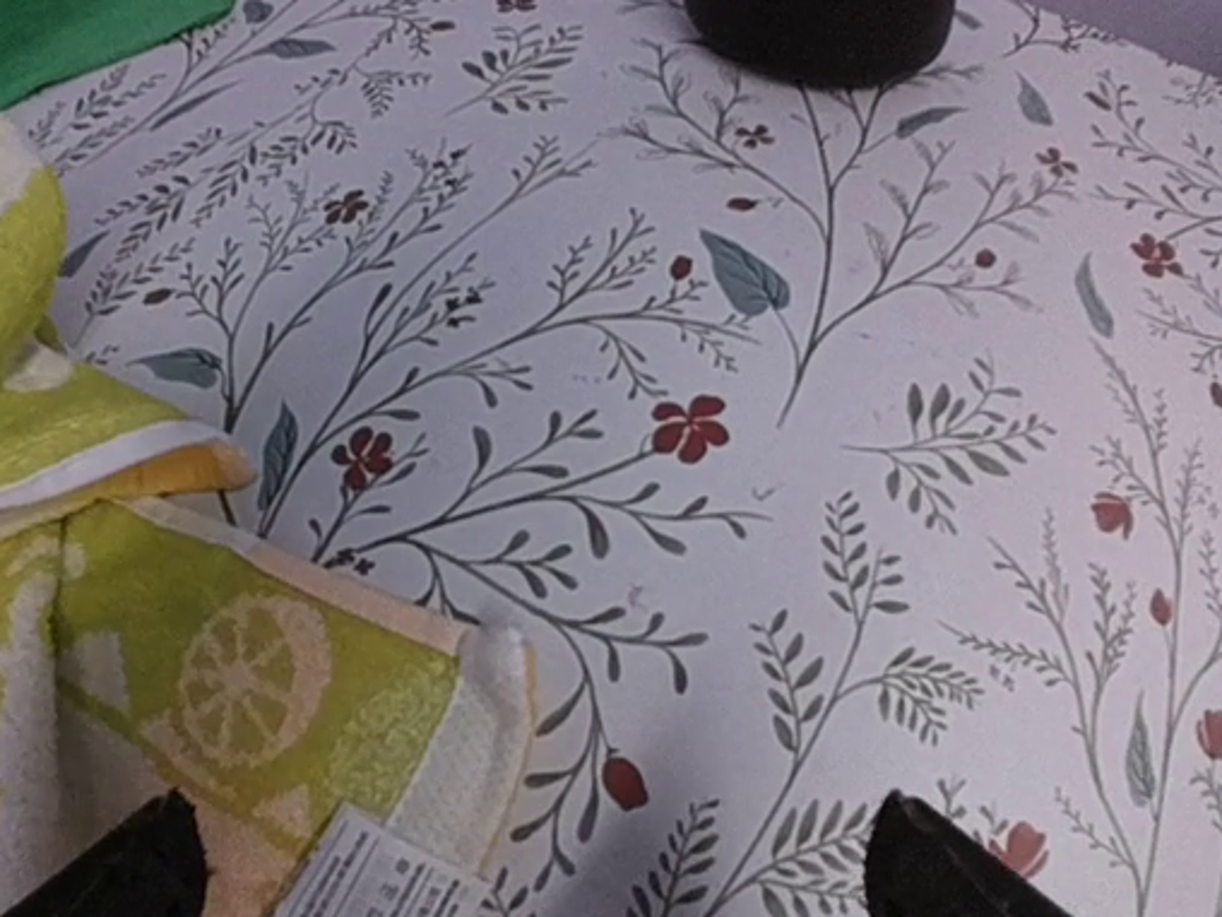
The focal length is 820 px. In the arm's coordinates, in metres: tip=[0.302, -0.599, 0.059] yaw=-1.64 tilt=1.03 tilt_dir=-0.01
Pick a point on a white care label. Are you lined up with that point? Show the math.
White care label: at (376, 915)
Where the gripper would land if lowered vertically: (562, 871)
Error right in the picture ≈ -0.034 m
Error up in the picture ≈ -0.009 m
Picture right, in the arm's axes = (cos(yaw), sin(yaw)) = (cos(-1.64), sin(-1.64)) = (-0.069, -0.998)
Picture up, in the arm's axes = (-sin(yaw), cos(yaw)) = (0.998, -0.069)
Move = error right × picture right + error up × picture up = -0.034 × (-0.069, -0.998) + (-0.009) × (0.998, -0.069) = (-0.007, 0.035) m
Goal = tip + move = (0.302, -0.599) + (-0.007, 0.035) = (0.295, -0.564) m
Length of the move = √((-0.007)² + 0.035²) = 0.036 m
Lined up (within 0.02 m)? 0.036 ≥ 0.02, so no
